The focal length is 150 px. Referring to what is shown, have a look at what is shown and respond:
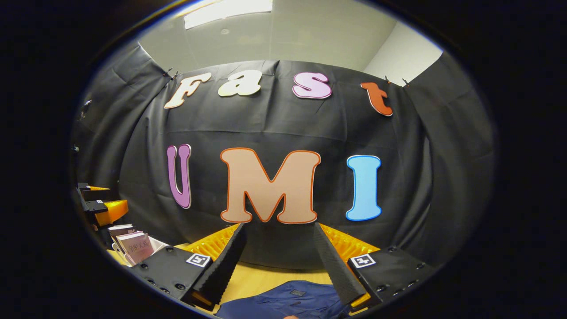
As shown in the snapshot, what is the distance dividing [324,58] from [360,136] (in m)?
1.390

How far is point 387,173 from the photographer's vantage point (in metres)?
0.465

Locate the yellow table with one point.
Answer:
[266, 277]

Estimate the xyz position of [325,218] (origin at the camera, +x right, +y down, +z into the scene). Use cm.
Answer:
(15.3, 23.7, 47.8)

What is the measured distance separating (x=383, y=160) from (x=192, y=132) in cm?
79.3

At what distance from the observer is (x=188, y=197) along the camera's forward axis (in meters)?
0.485

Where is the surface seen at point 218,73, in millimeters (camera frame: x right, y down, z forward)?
(-343, -526, 540)

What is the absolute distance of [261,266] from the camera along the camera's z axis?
1.720 feet

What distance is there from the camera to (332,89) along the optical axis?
513 mm

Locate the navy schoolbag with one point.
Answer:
[288,302]

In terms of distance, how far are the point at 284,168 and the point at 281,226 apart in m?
0.255

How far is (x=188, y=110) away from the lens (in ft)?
1.649

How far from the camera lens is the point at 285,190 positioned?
0.483m

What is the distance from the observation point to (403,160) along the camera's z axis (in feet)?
1.513

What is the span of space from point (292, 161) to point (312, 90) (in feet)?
1.146

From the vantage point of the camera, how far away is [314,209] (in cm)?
48.1
